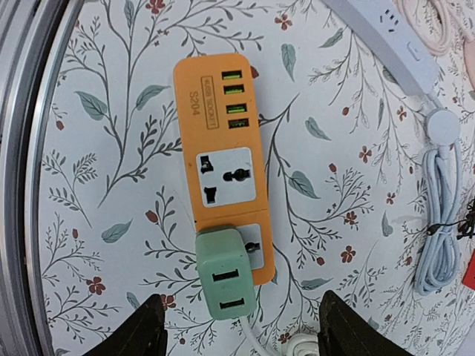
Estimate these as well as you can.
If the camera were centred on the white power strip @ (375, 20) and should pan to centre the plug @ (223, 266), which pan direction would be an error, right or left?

Right.

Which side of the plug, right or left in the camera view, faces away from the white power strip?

Left.

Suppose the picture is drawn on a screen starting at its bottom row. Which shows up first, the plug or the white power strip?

The plug.

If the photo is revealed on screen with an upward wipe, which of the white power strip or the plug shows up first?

The plug.

